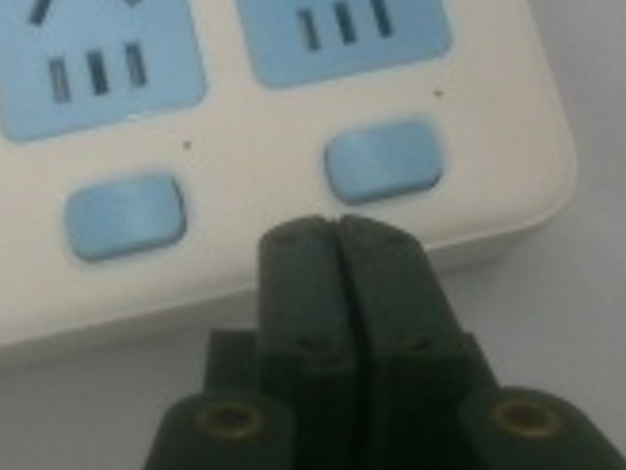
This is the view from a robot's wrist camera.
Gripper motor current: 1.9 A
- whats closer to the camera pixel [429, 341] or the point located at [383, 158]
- That would be pixel [429, 341].
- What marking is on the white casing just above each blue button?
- A small dark dot
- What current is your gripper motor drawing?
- My gripper motor is drawing 1.9 A.
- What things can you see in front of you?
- I can see a white power strip with blue sockets and buttons on a grey surface, and my dark gripper jaws.
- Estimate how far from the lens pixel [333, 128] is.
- Around 5.3 inches.
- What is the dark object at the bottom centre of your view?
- My gripper's jaws
